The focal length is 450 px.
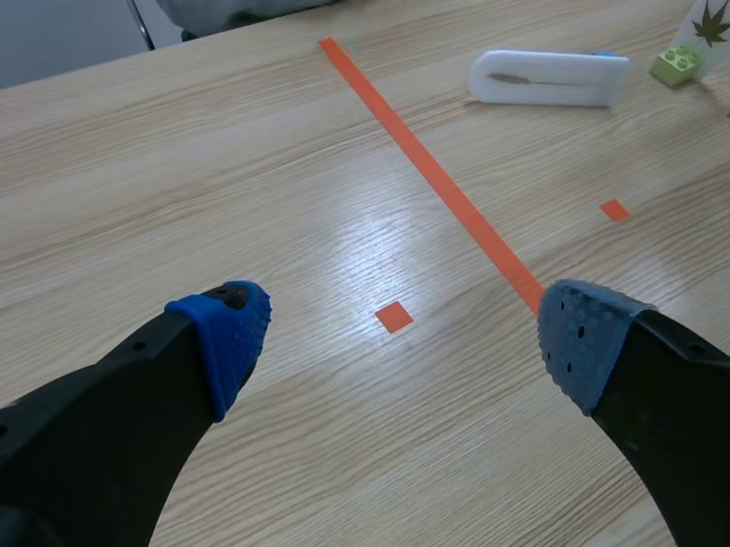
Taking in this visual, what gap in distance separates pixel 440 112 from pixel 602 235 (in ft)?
0.604

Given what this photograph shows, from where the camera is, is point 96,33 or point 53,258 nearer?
point 53,258

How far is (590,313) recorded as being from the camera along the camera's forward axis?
100 mm

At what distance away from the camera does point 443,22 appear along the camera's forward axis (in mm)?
497

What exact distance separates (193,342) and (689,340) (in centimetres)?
9.6

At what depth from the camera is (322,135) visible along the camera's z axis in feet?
1.326

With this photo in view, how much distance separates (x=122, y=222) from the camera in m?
0.350

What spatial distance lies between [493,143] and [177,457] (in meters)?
0.386

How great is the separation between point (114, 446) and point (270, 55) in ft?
1.547

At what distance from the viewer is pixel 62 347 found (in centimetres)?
29.8

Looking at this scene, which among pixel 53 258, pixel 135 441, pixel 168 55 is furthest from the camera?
pixel 168 55

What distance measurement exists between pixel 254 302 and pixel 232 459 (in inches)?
7.62

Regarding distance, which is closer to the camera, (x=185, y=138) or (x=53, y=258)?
(x=53, y=258)

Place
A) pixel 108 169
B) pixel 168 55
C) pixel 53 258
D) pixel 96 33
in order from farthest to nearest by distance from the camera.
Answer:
1. pixel 96 33
2. pixel 168 55
3. pixel 108 169
4. pixel 53 258

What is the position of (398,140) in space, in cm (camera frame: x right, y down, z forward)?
(2.7, -12.8, 40.3)

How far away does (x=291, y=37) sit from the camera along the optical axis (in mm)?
476

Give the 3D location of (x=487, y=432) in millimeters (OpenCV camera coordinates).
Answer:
(74, 94, 279)

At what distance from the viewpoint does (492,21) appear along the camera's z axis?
50.1cm

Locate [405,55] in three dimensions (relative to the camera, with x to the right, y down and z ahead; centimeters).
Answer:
(3.8, -23.8, 46.6)

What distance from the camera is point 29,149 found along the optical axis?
38.7 centimetres

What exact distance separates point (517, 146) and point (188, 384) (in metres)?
0.386

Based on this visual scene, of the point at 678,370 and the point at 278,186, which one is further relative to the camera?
the point at 278,186

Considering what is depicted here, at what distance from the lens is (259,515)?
0.826 feet
